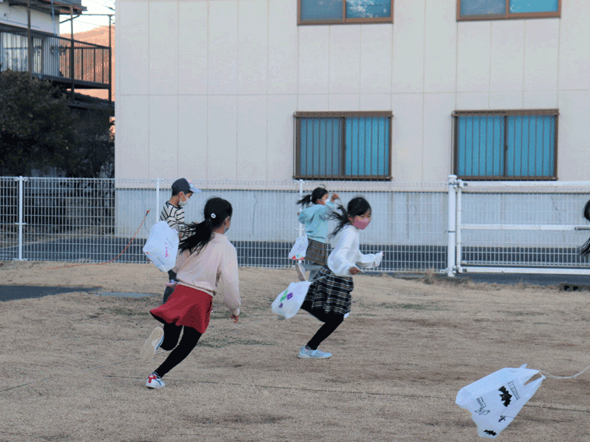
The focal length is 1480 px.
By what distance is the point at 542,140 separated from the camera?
3301 cm

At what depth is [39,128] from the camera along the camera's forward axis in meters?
37.8

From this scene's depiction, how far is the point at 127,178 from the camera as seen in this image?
3592 cm

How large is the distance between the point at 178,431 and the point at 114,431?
1.22 ft

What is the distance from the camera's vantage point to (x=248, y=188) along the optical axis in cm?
3441

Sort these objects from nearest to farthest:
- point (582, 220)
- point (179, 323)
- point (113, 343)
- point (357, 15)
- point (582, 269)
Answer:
point (179, 323)
point (113, 343)
point (582, 269)
point (582, 220)
point (357, 15)

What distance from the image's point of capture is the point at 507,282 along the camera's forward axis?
2419 centimetres

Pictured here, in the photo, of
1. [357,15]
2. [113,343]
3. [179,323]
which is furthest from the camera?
[357,15]

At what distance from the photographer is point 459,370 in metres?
12.2

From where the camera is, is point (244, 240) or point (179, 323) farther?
point (244, 240)

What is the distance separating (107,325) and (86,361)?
336 cm

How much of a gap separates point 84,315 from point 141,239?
11.6 metres

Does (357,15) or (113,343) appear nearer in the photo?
(113,343)

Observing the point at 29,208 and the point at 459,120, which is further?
the point at 459,120

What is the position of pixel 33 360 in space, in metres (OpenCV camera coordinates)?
(-2.18, 1.17, 12.33)

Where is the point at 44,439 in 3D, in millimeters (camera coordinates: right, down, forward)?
(-1411, 1231, 8336)

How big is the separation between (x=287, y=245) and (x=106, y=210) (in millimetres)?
3974

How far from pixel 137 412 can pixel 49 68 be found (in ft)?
132

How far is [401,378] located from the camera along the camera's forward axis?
11.6 m

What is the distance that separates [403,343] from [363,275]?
1016 cm

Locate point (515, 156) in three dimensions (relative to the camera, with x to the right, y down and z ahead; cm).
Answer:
(496, -145, 3320)

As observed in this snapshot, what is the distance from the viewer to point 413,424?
912cm

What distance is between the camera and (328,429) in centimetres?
889
